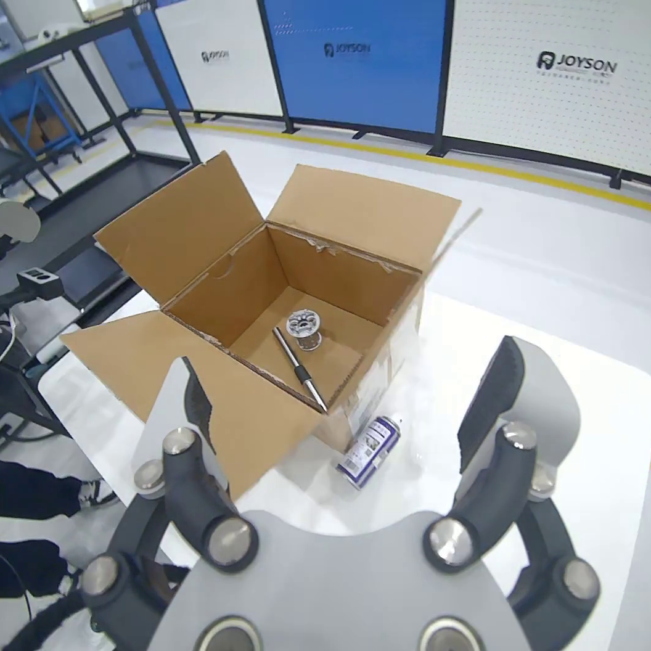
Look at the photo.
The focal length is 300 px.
- the small blue-and-white can size along longest axis: 95 millimeters
- the small blue-and-white can span across: 43 millimeters
- camera-nearest of the small silvery spool and the small blue-and-white can: The small blue-and-white can
- the slim metal rod depth: 487 millimeters
- est. distance the small blue-and-white can near (x=370, y=447) to the slim metal rod near (x=299, y=370): 170 millimeters
